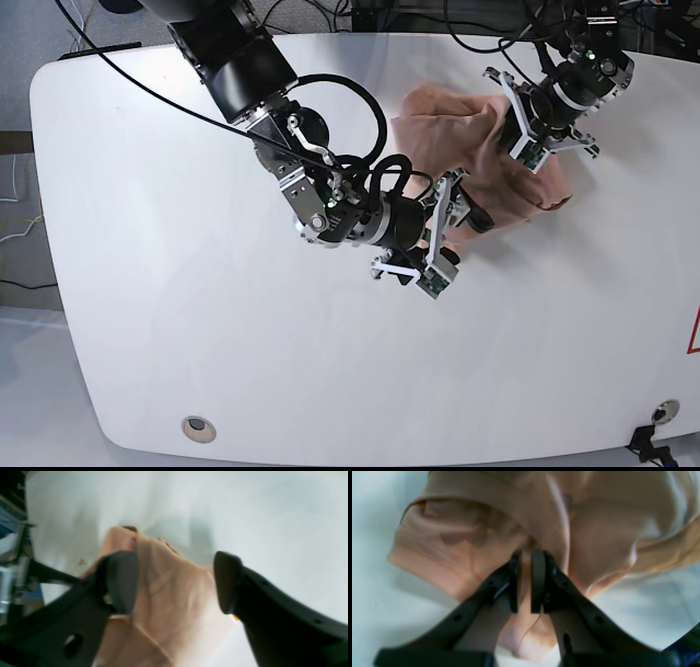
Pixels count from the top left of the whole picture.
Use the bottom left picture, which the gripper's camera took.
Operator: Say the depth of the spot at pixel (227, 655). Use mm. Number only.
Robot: 214
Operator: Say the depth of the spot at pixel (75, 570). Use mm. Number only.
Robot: 310
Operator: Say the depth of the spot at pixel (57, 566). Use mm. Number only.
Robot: 325
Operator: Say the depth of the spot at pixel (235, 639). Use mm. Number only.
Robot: 217
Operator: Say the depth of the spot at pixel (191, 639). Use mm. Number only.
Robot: 218
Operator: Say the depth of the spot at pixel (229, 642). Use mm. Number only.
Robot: 217
